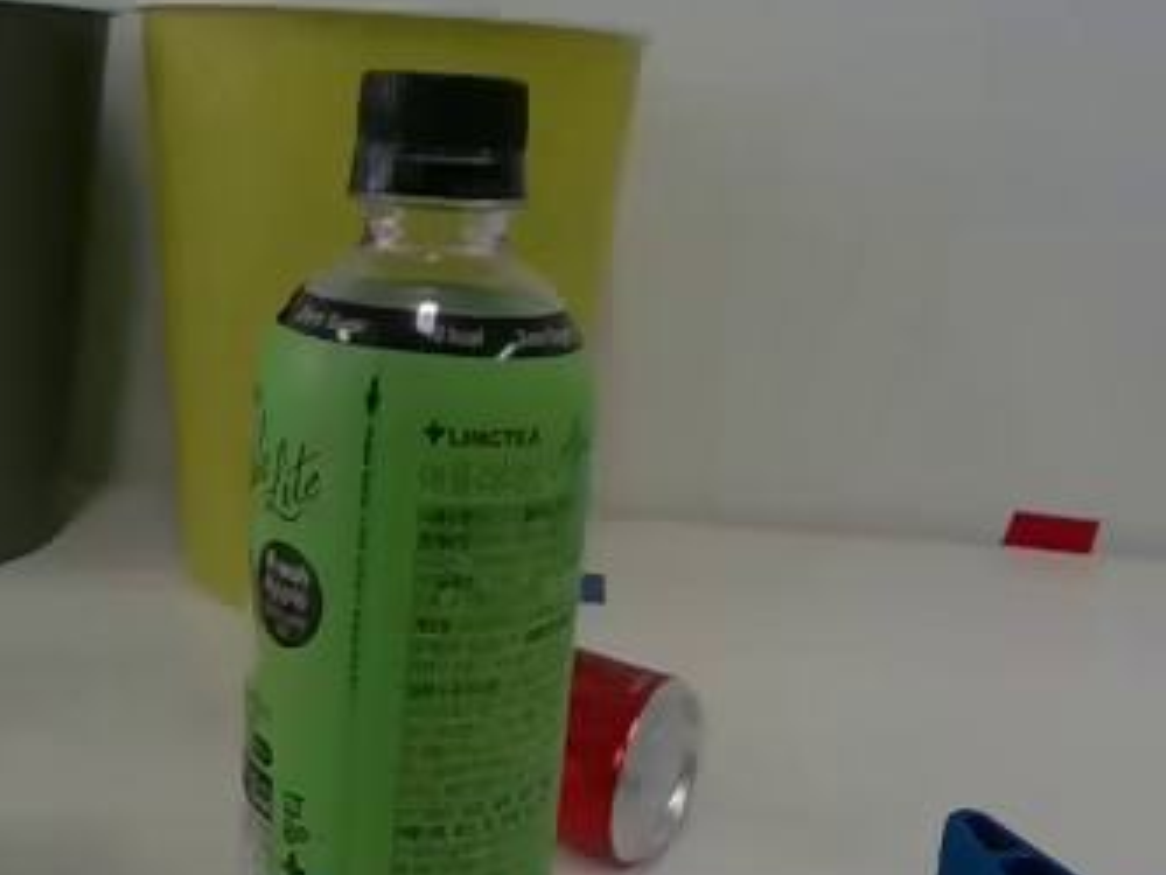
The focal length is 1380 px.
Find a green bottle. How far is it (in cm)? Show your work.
Position in the image: (411, 694)
Edge pixels: (253, 608), (574, 623)
Apparent size = sqrt((574 - 253)^2 + (623 - 608)^2) = 321 px
Real size: about 5.9 cm
Depth = focal length * real size / apparent size = 1380 * 5.9 / 321 = 25.4 cm
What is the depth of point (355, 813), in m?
0.246
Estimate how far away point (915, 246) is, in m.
0.648
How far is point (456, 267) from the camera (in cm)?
23.6
